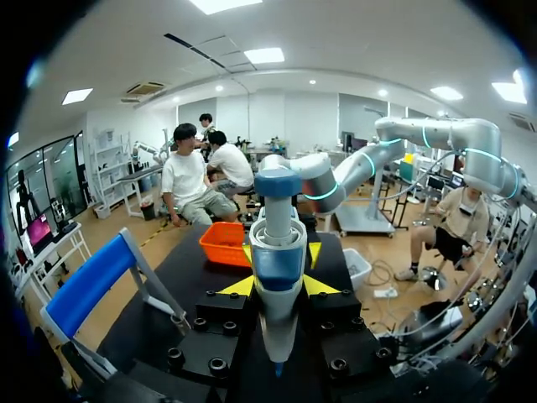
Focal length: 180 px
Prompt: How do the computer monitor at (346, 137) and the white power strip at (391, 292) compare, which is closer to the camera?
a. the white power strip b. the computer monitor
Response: a

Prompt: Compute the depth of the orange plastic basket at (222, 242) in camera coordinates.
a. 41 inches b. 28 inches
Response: b

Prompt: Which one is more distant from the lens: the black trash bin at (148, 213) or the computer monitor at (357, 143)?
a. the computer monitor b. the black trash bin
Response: a

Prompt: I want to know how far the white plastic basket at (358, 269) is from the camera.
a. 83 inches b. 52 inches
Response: b

